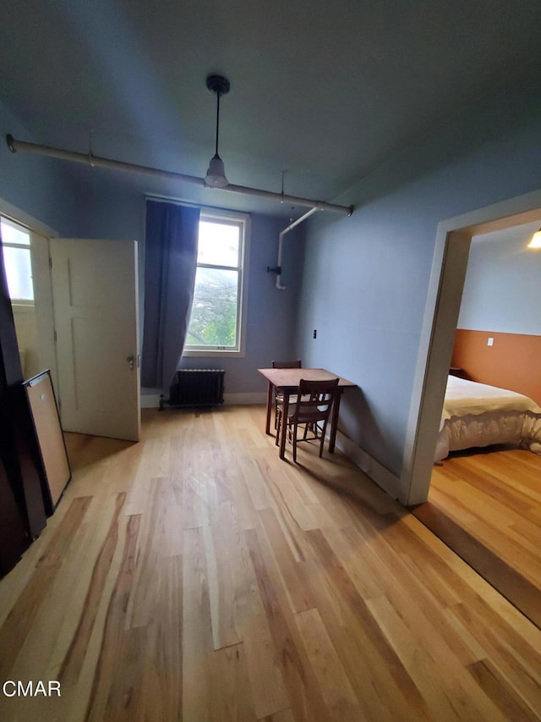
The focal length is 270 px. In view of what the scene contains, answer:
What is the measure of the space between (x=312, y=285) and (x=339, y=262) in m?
0.68

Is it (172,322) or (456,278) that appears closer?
(456,278)

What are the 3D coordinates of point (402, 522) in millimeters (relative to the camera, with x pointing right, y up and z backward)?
(960, -1172, -1984)

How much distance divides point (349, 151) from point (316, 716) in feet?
10.7

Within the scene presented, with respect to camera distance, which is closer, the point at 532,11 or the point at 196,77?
the point at 532,11

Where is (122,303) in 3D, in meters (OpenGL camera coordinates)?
(-1.46, 0.57, -2.70)

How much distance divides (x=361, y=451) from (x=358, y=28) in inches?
111

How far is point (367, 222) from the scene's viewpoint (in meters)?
2.64

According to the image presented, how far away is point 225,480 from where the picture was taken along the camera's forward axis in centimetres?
234

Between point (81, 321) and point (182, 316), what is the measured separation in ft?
3.80

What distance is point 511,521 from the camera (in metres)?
2.03

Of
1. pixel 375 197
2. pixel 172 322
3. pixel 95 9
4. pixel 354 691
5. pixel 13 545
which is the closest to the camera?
pixel 354 691

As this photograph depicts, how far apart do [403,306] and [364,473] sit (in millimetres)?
1550

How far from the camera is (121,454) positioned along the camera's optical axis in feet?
8.72

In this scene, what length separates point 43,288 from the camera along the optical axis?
2.73 m

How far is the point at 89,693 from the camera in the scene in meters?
1.01

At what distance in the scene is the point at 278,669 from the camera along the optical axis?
1120 millimetres

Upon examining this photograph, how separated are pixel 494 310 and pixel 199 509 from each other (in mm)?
5032

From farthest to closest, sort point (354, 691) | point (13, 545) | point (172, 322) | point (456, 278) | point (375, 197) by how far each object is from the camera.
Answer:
1. point (172, 322)
2. point (375, 197)
3. point (456, 278)
4. point (13, 545)
5. point (354, 691)

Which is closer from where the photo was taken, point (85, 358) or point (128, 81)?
point (128, 81)

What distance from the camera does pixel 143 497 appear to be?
6.83 ft

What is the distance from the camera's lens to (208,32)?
1333 millimetres

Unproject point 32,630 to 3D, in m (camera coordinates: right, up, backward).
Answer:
(-1.05, -1.18, -1.20)
